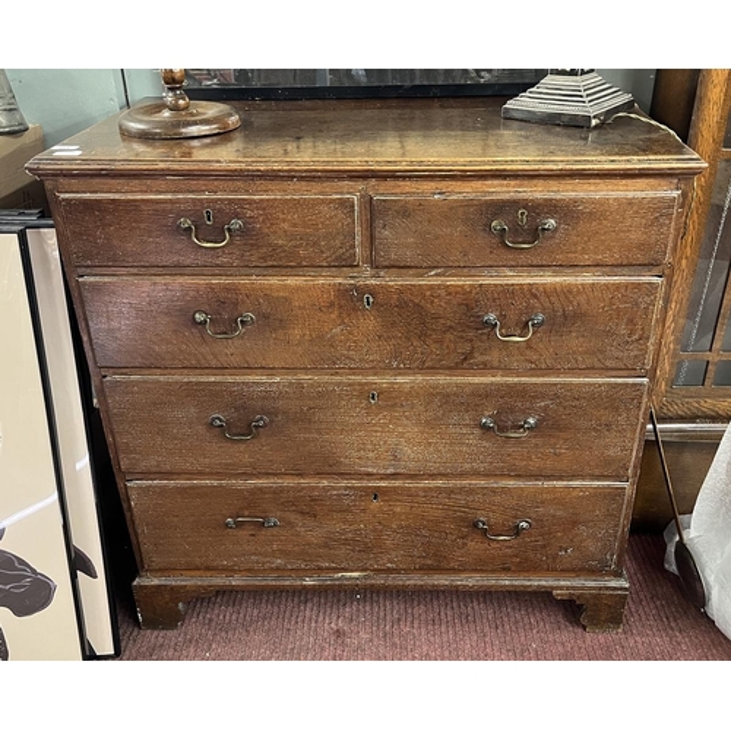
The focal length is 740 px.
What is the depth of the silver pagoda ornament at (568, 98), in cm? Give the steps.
Endpoints: (502, 105), (635, 105)
True size ≈ 22.3 cm
Apparent size = 635 − 502 = 133 px
Distance from the camera = focal length × true size ÷ apparent size = 740 × 22.3 ÷ 133 = 124.1 cm
